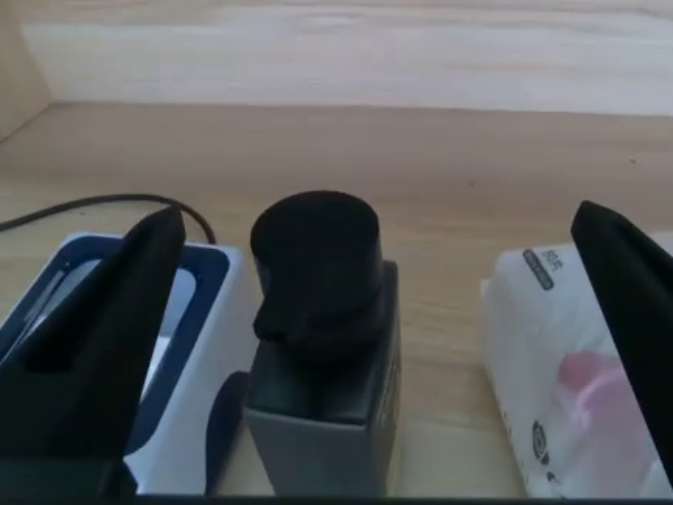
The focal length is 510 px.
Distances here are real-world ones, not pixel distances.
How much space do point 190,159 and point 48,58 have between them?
195 millimetres

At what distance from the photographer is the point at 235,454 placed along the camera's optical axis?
241 mm

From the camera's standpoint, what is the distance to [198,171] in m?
0.43

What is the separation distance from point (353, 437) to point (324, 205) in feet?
0.21

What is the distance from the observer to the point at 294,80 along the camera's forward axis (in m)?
0.44

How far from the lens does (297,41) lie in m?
0.42

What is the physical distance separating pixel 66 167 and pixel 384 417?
415 mm

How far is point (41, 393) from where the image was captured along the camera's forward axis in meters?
0.07

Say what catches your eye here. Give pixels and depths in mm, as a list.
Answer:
- tissue pack (580, 350): 170 mm
- scanner (98, 350): 83 mm
- black pump bottle (322, 350): 135 mm

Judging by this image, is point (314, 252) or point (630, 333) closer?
point (630, 333)

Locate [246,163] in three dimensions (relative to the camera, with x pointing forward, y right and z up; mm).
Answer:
(434, -77, 76)

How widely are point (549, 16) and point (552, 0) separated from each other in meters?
0.01

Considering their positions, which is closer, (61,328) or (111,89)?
(61,328)

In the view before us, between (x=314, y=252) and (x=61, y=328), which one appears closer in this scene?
(x=61, y=328)

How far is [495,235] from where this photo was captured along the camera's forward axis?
36.0cm

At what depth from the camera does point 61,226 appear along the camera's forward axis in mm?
399

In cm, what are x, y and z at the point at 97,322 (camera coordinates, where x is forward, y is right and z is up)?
(8.8, -4.1, -1.2)

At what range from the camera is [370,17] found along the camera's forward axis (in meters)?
0.40
